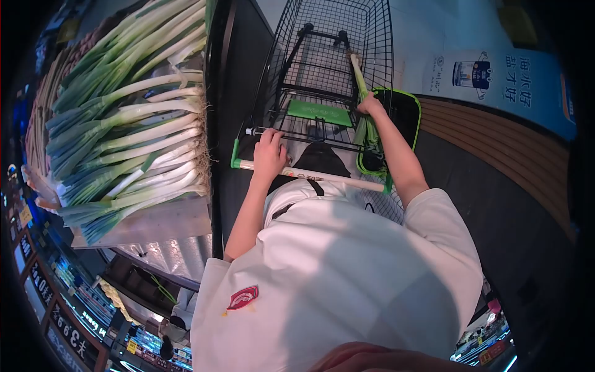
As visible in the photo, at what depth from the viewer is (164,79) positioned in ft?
1.29

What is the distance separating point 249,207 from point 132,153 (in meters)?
0.41

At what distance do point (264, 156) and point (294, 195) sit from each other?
136mm

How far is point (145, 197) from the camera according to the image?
49.4 cm

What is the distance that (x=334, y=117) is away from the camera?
0.73 meters

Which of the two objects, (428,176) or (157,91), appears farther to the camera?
(428,176)

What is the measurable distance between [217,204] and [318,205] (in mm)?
463

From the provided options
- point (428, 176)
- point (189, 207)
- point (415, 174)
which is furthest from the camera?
point (428, 176)

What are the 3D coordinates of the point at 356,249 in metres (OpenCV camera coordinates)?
(0.095, 0.096, 0.252)

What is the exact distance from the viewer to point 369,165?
3.885ft

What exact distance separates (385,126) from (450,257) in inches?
15.11

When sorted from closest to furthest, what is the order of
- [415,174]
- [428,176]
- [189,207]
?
1. [415,174]
2. [189,207]
3. [428,176]

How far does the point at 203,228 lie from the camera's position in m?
0.74

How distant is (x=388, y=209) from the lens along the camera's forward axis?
3.460 ft

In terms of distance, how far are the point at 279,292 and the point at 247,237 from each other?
0.24 m

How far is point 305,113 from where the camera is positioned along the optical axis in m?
0.72

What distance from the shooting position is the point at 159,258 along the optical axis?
70.2 centimetres

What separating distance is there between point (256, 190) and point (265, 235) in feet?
0.42

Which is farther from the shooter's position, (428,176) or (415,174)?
(428,176)

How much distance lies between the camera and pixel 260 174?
0.51 meters

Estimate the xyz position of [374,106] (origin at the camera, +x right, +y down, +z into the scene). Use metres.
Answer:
(0.249, -0.230, 0.494)

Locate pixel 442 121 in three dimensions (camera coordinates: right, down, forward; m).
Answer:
(0.807, -0.329, 0.734)
